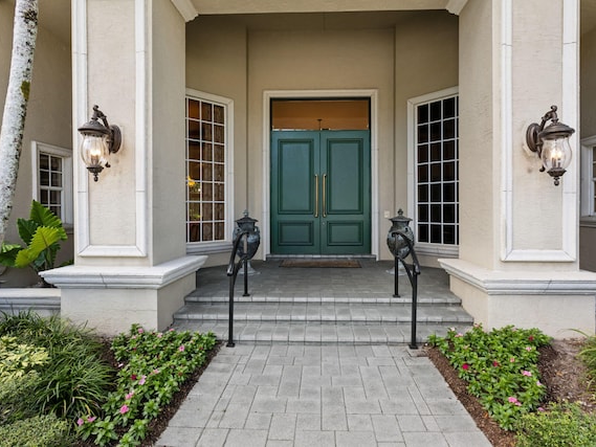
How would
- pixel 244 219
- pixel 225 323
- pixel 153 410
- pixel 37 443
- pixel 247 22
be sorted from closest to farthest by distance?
pixel 37 443 < pixel 153 410 < pixel 225 323 < pixel 244 219 < pixel 247 22

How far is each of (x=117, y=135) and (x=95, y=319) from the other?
5.86ft

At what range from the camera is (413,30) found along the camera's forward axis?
614 cm

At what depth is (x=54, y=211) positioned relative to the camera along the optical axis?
19.0 ft

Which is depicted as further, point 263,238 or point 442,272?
point 263,238

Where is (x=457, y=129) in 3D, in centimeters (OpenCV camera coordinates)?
(256, -151, 567)

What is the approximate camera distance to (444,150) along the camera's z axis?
231 inches

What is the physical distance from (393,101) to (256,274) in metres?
4.03

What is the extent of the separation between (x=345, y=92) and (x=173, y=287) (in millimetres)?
4687

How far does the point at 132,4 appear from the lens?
347cm

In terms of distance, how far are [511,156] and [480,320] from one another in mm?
1600

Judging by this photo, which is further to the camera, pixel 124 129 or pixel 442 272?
pixel 442 272

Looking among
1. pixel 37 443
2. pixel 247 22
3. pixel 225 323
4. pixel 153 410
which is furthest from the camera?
pixel 247 22

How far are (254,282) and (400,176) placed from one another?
3365 millimetres

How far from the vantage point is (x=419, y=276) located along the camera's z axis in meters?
5.03

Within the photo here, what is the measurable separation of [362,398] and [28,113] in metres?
5.64

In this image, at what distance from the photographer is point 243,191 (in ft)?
21.5

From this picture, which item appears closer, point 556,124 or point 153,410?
point 153,410

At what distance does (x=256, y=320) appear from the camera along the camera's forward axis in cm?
367

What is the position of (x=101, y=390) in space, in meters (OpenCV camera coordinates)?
(-1.36, 1.16, 2.47)

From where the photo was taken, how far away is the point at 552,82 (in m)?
3.29

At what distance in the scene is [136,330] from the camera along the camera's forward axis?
3338 millimetres

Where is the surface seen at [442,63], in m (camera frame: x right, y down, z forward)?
(2.38, -2.64, 5.81)
